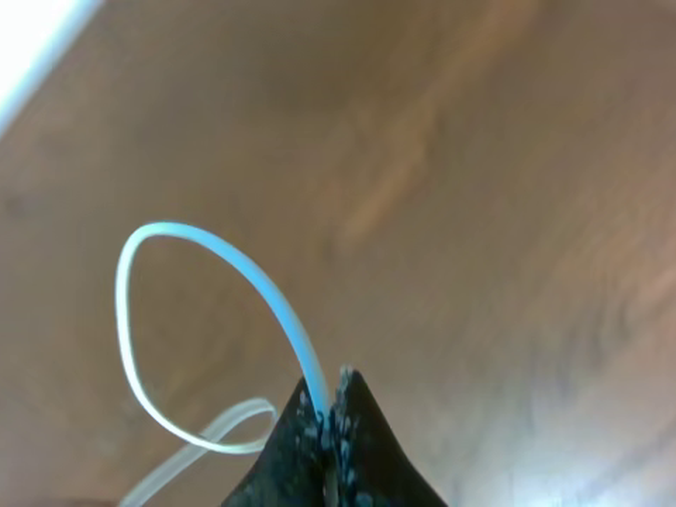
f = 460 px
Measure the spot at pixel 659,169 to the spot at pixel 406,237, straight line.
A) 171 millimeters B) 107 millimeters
A)
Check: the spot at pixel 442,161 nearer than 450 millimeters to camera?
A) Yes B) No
A)
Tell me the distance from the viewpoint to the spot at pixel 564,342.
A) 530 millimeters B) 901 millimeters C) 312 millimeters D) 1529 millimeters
C)
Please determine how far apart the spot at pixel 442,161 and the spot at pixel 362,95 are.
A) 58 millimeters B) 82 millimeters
B)
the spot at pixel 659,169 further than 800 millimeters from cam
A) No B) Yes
A)
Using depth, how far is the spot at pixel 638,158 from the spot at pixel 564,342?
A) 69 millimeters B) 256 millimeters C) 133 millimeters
C)
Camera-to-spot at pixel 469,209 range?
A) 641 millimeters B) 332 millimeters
B)
